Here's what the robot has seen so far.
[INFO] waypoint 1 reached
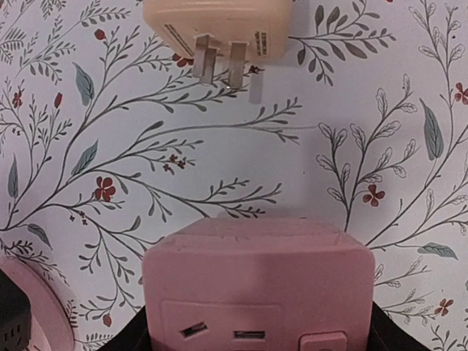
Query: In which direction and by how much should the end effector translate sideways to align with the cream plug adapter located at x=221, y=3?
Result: Left by 1.3cm
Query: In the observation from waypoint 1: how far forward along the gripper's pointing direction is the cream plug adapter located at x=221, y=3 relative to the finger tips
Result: 3.7cm
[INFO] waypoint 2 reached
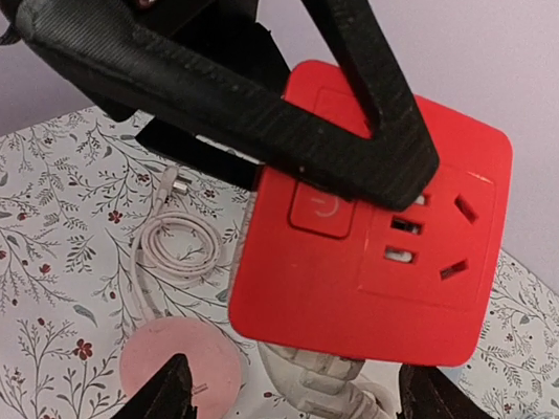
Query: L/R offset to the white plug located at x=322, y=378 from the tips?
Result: Right by 0.7cm
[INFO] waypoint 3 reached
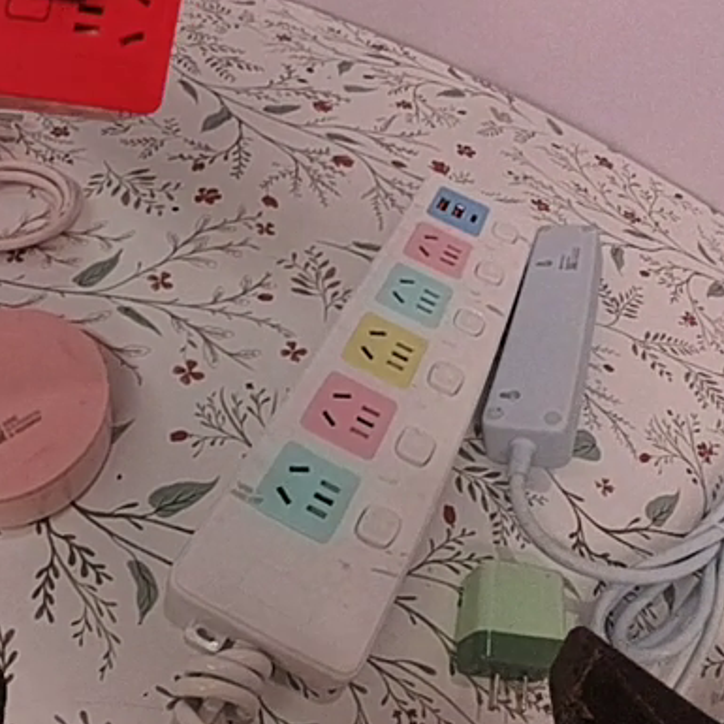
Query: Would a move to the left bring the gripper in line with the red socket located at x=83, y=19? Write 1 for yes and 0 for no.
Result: 1
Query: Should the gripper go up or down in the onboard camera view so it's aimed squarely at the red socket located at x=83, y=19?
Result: Up
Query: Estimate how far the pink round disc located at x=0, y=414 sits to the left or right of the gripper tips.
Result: Left by 11.1cm
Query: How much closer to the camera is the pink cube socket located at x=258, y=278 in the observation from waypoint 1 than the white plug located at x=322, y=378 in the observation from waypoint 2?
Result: 2.6cm
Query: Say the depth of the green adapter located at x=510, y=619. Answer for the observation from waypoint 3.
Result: 22.4cm
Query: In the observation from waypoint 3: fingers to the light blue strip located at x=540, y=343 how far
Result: 25.8cm
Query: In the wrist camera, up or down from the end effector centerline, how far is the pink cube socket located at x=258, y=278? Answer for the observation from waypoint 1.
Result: Up by 3.8cm
